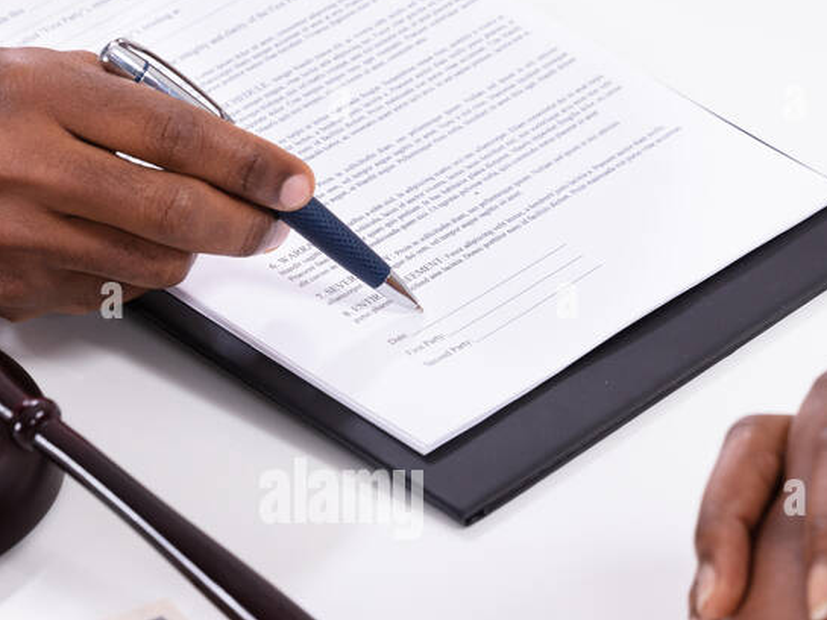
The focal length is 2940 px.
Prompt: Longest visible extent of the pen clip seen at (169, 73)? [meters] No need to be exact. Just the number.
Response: 0.05

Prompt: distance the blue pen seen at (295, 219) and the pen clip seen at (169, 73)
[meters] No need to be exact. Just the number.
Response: 0.08

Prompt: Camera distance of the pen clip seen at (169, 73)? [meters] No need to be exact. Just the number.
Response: 1.00

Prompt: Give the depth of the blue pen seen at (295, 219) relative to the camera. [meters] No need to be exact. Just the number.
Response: 0.96

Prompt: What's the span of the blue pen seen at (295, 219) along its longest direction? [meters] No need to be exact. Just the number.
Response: 0.13

